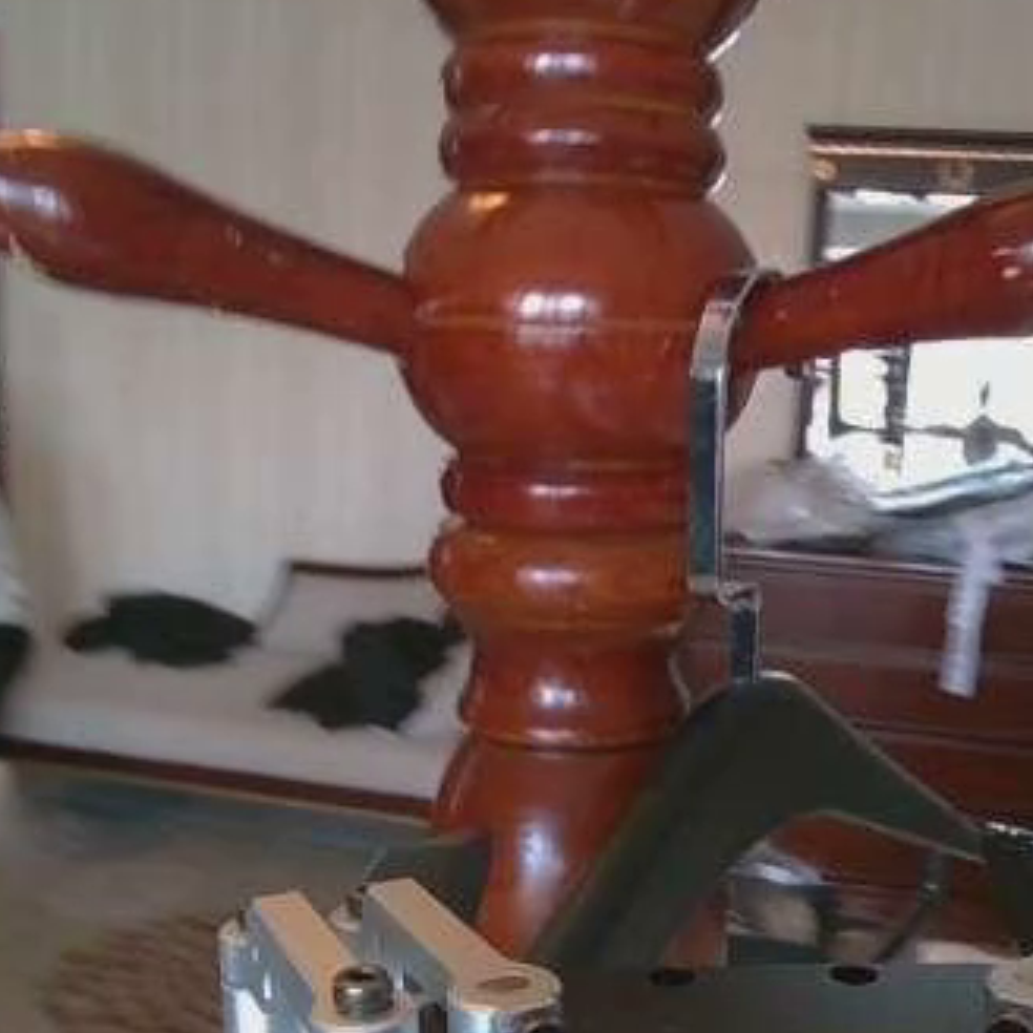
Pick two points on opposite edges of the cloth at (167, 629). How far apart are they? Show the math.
Real span: about 44.3 cm
Edge pixels: (92, 617), (247, 643)
Span in the image = sqrt((247 - 92)^2 + (643 - 617)^2) = 157 px
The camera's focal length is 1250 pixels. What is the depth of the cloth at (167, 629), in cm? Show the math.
Depth = focal length * real span / span in the image = 1250 * 44.3 / 157 = 352.7 cm
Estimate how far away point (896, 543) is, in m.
2.916
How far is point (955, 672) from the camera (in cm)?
285.0
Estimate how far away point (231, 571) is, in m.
3.705
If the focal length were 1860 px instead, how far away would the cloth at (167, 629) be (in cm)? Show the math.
Depth = focal length * real span / span in the image = 1860 * 44.3 / 157 = 524.8 cm
